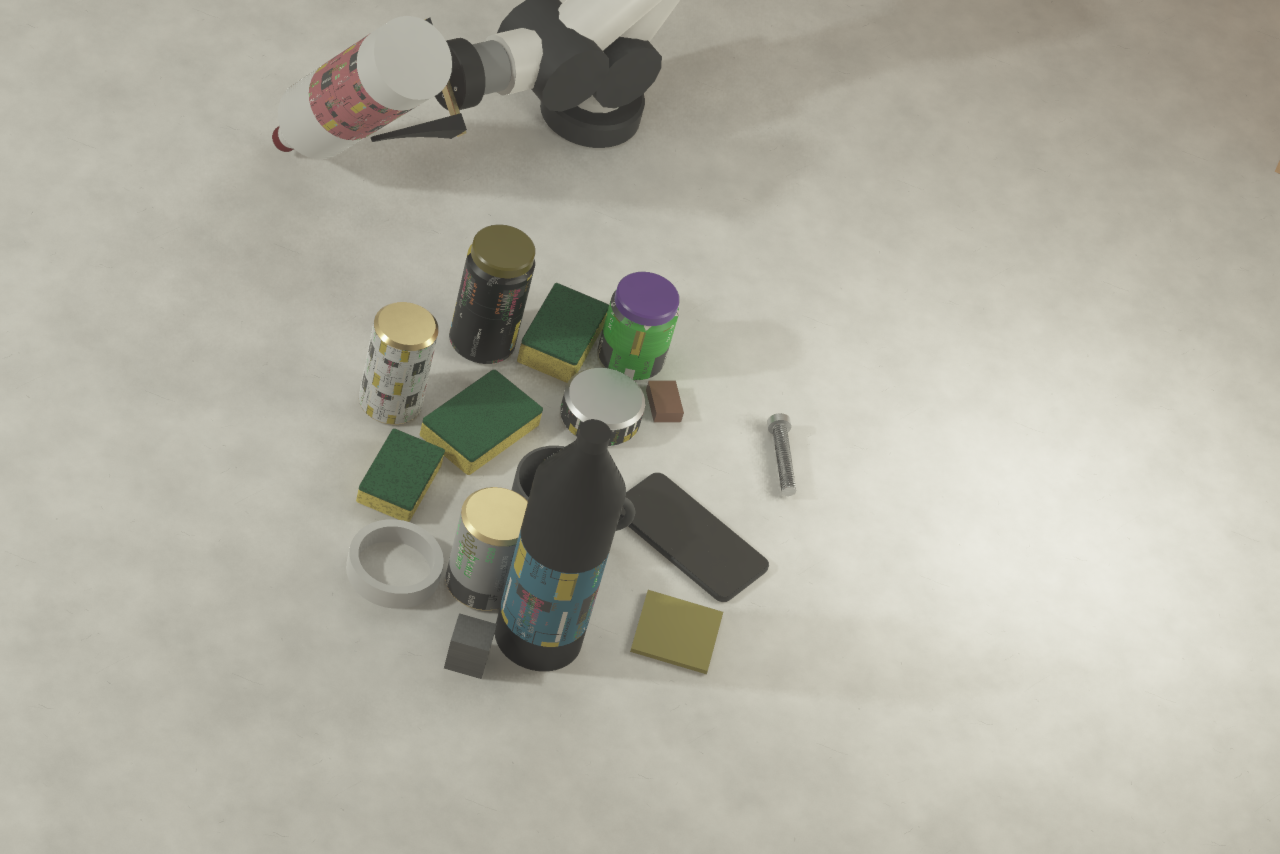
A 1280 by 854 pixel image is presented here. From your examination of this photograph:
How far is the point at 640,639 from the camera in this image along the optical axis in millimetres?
3696

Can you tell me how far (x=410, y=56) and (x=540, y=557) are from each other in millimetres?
568

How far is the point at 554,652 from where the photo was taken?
3.633 meters

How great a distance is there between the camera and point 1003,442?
3.974m

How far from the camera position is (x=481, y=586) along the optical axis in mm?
3657

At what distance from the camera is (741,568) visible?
3.779 meters

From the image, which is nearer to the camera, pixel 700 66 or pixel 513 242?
pixel 513 242

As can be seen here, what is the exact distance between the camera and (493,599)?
367.4 cm

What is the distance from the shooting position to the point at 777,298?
4.051 meters

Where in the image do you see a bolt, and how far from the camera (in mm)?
[783,451], 3880 mm

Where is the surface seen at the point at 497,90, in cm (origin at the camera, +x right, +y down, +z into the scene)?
(-15.2, -36.0, 399.3)

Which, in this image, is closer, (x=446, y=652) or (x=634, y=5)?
(x=446, y=652)

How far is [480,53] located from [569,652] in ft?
2.306

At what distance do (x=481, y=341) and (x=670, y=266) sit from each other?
280 millimetres

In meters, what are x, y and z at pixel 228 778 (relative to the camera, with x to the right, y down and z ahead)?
(-0.386, 0.330, 3.500)

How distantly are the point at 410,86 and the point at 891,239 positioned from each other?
2.137 feet

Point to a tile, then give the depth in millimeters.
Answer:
(677, 631), 3712 millimeters

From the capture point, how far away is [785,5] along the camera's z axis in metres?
4.368

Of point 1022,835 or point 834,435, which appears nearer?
point 1022,835
